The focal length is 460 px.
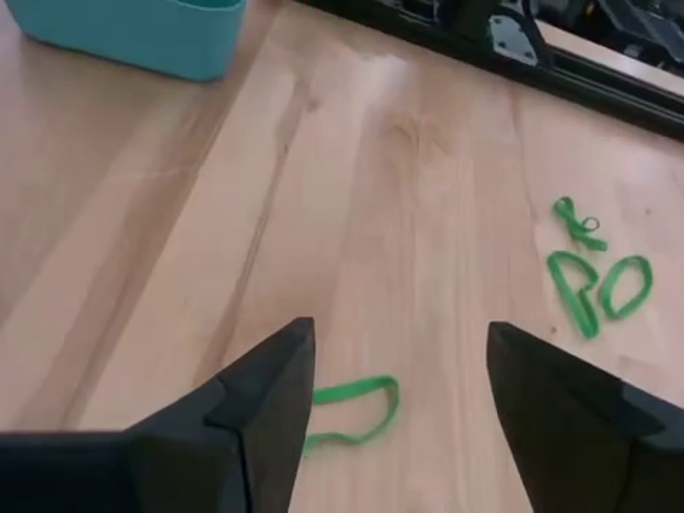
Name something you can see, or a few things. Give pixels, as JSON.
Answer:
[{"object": "green band", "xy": [354, 406]}]

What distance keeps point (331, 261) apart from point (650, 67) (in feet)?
2.114

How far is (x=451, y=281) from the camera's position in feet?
0.935

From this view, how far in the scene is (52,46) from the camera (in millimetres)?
312

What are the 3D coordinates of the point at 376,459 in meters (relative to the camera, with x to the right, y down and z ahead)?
(0.016, 0.093, 0.209)

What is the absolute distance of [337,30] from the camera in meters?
0.433

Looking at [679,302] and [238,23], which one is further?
[679,302]

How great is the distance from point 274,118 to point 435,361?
7.96 inches

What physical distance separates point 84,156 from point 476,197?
0.259 metres

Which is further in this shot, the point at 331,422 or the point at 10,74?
the point at 10,74

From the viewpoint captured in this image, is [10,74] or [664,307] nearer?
[10,74]

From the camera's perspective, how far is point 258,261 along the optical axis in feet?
0.841

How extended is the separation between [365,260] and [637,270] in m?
0.224

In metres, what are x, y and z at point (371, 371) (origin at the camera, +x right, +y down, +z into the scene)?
(0.015, 0.059, 0.235)

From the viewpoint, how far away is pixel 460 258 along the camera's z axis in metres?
0.299

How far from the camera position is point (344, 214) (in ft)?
0.966

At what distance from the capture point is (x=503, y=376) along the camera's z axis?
0.308 ft

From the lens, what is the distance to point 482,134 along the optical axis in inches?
15.59
